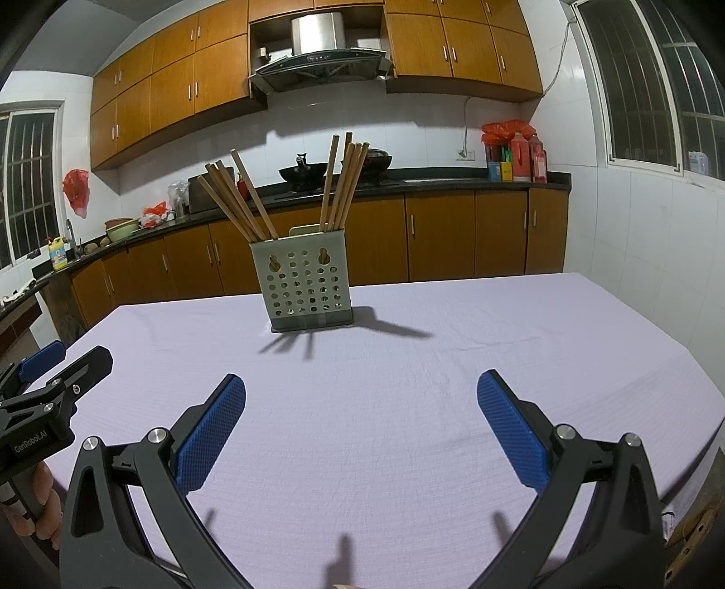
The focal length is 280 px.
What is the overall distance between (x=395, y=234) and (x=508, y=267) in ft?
2.599

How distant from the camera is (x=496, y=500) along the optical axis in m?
0.150

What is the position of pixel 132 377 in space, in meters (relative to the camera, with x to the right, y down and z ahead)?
(-0.361, 0.130, 0.312)

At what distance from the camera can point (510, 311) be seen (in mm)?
412

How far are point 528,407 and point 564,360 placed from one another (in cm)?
29.0

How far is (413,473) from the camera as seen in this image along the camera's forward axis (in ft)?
0.623

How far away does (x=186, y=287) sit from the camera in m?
1.594

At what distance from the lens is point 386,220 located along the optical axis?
1.509 m

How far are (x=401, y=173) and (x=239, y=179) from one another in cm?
123.0

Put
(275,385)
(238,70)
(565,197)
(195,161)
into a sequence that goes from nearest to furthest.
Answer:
(275,385), (238,70), (565,197), (195,161)

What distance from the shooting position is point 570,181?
1.395 m

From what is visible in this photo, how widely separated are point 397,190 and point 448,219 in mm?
347

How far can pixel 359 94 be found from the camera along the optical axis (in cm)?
168.7

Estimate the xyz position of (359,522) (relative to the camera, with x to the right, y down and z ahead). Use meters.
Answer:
(-0.002, 0.165, 0.153)

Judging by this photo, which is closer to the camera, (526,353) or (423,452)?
(423,452)

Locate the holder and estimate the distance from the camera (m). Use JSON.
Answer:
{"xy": [303, 290], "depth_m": 0.399}

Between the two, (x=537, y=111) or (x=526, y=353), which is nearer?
(x=526, y=353)

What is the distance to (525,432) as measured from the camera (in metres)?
0.067
